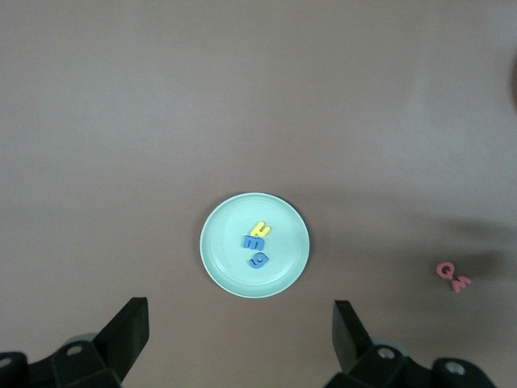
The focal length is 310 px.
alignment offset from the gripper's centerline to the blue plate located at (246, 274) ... Left: 18 millimeters; down: 123 millimeters.
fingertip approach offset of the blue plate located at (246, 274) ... 426 millimeters.
